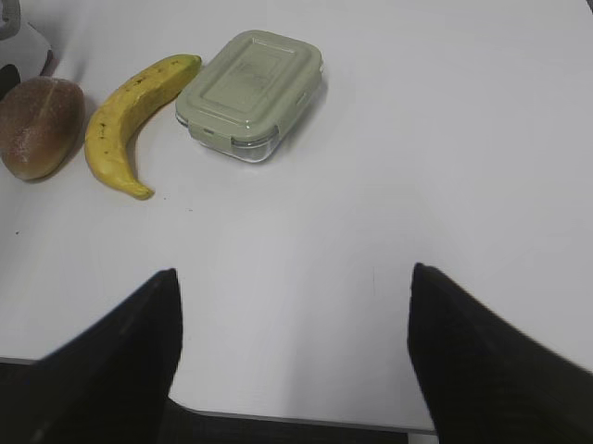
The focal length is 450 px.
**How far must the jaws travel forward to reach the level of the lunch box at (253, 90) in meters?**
Approximately 0.32m.

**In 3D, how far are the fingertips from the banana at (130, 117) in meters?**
The gap is 0.39m.

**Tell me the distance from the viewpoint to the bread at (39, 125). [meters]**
0.42m.

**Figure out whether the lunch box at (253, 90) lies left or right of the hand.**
Left, as far as I can tell.

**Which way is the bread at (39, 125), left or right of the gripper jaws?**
It's left for the bread at (39, 125).

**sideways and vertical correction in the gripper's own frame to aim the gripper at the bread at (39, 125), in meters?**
Move 0.23m to the left and 0.03m down.

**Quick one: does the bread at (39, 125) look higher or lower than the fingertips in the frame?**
The bread at (39, 125) is higher in the frame.

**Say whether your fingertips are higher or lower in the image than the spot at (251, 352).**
In the image, the fingertips appear higher than the spot at (251, 352).

